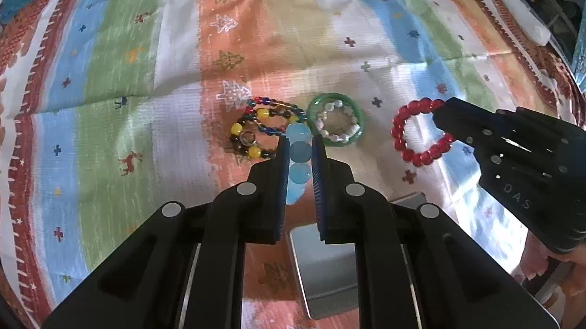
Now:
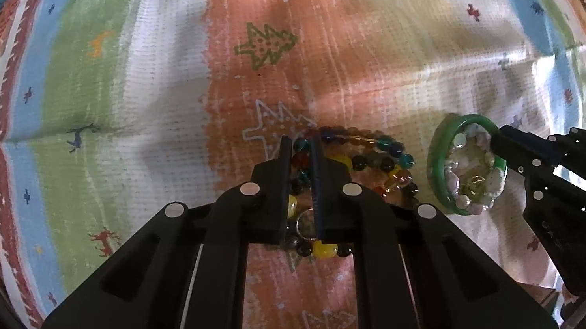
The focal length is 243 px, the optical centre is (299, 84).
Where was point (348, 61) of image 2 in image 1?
[267, 67]
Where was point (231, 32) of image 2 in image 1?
[211, 54]
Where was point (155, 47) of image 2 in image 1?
[171, 58]
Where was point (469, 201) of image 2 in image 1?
[339, 139]
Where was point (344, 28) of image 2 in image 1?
[267, 53]
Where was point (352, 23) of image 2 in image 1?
[271, 51]
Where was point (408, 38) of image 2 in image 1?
[300, 56]
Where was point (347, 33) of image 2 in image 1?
[268, 55]
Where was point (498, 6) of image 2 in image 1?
[373, 36]
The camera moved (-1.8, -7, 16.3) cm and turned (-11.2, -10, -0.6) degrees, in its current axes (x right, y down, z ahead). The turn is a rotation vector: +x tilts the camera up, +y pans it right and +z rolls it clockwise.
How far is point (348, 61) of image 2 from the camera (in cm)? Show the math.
In image 1: (267, 67)
Lens distortion: small
Without the rotation = (267, 67) rotated by (11.2, 10, 0.6) degrees = (310, 18)
Parallax in y = 18 - 61 = -43 px
Pixels from centre = 18 - 84 = -66 px
Depth = (focal length * move down - pixels from centre * move ahead) / parallax = (243 * (-7) - (-66) * 16.3) / (-43) = (-1701 - (-1075.8)) / (-43) = -625.2 / (-43) = 14.5 cm
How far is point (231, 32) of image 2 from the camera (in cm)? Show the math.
In image 1: (211, 54)
Lens distortion: small
Without the rotation = (211, 54) rotated by (11.2, 10, 0.6) degrees = (254, 6)
Parallax in y = 6 - 32 = -26 px
Pixels from centre = 6 - 84 = -78 px
Depth = (focal length * move down - pixels from centre * move ahead) / parallax = (243 * (-7) - (-78) * 16.3) / (-26) = (-1701 - (-1271.4)) / (-26) = -429.6 / (-26) = 16.5 cm
